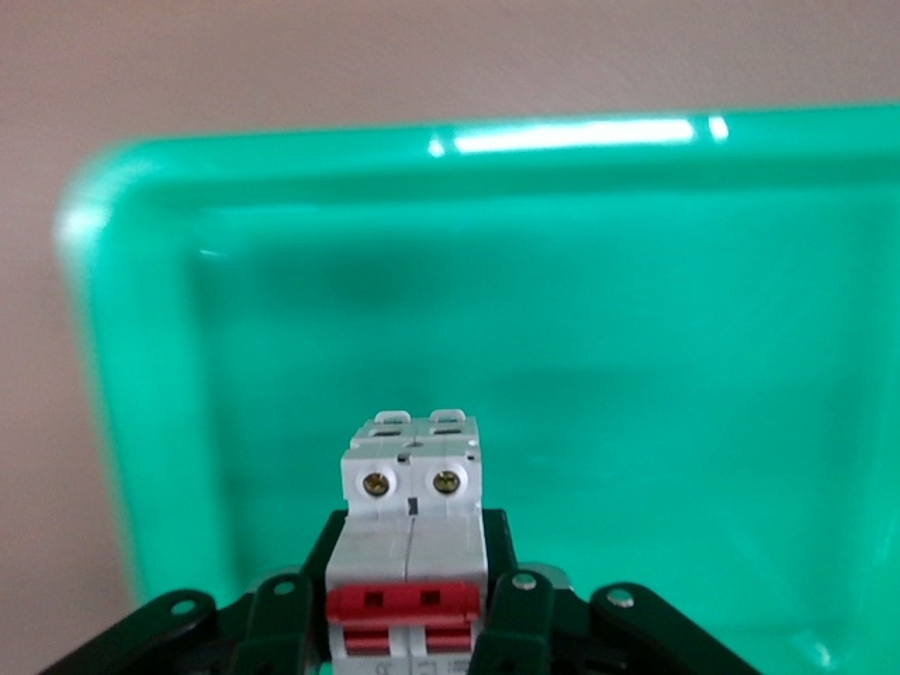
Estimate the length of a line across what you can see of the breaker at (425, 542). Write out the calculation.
Real size ≈ 3.5 cm
Edges: (336, 542), (484, 542)
Apparent size = 484 - 336 = 148 px
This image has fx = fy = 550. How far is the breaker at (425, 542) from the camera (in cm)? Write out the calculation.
Depth = focal length × real size / apparent size = 550 × 3.5 / 148 = 13.0 cm
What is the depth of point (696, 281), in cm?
21.0
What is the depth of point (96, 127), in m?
0.21
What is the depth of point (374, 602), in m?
0.12
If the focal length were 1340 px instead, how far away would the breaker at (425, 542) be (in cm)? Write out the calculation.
Depth = focal length × real size / apparent size = 1340 × 3.5 / 148 = 31.7 cm
